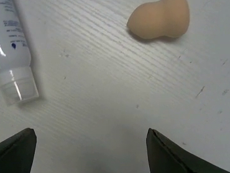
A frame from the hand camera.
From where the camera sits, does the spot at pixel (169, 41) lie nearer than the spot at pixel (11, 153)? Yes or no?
no
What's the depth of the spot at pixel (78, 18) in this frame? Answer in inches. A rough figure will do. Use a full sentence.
The spot at pixel (78, 18) lies at roughly 10 inches from the camera.
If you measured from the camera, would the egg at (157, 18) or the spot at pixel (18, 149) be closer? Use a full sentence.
Looking at the egg at (157, 18) and the spot at pixel (18, 149), what sits nearer the lens is the spot at pixel (18, 149).
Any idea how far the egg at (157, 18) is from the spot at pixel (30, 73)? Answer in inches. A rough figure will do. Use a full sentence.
The spot at pixel (30, 73) lies at a distance from the egg at (157, 18) of about 5 inches.
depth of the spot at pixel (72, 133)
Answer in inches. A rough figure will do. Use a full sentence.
Along the camera's viewing axis, the spot at pixel (72, 133) is 10 inches out.
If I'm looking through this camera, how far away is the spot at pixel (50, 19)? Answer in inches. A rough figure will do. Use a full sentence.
The depth of the spot at pixel (50, 19) is 10 inches.
